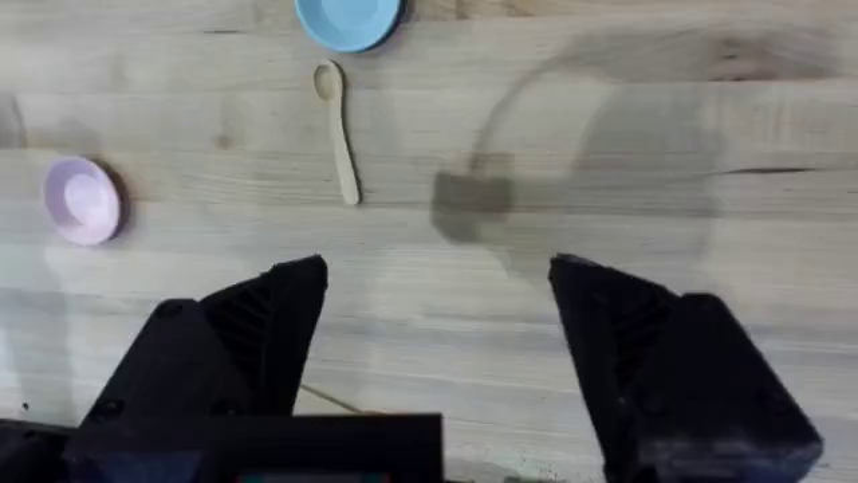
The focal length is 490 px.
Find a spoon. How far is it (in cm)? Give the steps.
Location: (337, 130)
Edge pixels: (325, 60), (346, 201)
Size in pixels = √((346 − 325)² + (201 − 60)²) = 143 px
Actual size ≈ 10.7 cm
Depth = focal length × actual size / size in pixels = 490 × 10.7 / 143 = 36.7 cm
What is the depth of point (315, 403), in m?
0.444
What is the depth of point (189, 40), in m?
0.388
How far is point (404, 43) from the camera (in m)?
0.355
